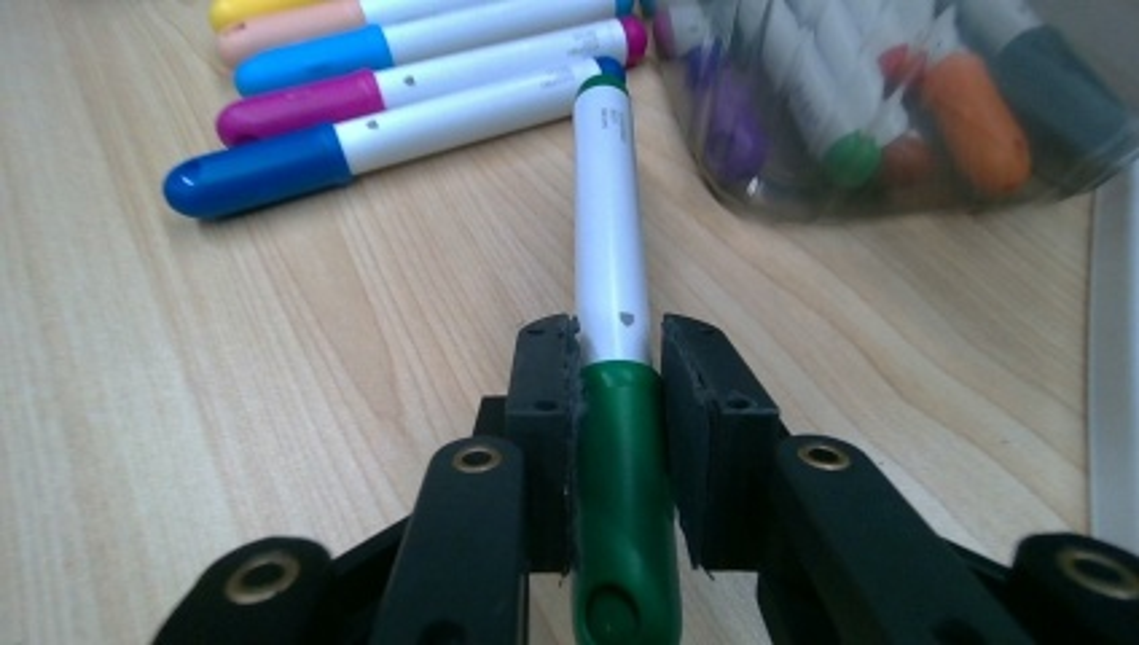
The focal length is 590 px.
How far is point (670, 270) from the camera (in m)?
0.159
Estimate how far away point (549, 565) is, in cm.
7.6
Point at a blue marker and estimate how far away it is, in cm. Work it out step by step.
Pixel: (240, 181)
Endpoints: (388, 112), (401, 161)
Span in the image = sqrt((401 - 388)^2 + (161 - 112)^2) = 51 px
True span: about 1.4 cm
Distance = focal length * true span / span in the image = 590 * 1.4 / 51 = 16.2 cm
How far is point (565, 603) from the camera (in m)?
0.103
